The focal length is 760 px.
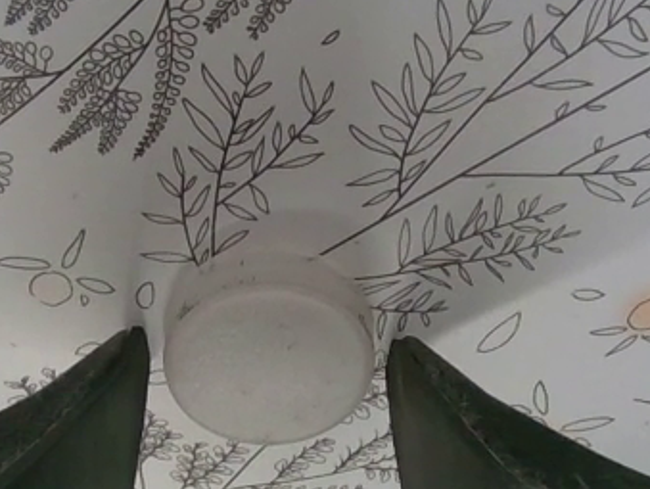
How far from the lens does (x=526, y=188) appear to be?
0.135 m

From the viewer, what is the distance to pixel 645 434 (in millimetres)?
172

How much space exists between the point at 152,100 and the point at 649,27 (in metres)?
0.079

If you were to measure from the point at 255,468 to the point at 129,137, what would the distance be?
0.084 m

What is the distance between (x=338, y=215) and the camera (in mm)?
135

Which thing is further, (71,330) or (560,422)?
(560,422)

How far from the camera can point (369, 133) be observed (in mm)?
127

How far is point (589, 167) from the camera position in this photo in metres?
0.133

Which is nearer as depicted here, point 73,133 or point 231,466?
point 73,133

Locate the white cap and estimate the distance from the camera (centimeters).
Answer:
(265, 342), 13.3 centimeters

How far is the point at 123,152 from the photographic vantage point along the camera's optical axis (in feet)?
0.411

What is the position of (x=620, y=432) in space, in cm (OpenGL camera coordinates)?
(6.5, -4.2, -17.1)

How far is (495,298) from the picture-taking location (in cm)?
14.8

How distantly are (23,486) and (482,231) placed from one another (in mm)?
91

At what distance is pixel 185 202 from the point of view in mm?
131

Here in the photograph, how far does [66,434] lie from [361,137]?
67 mm

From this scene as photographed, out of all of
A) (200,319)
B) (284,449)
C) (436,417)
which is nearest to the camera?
(436,417)

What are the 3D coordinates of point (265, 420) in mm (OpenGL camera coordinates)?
(-11, -33, -140)
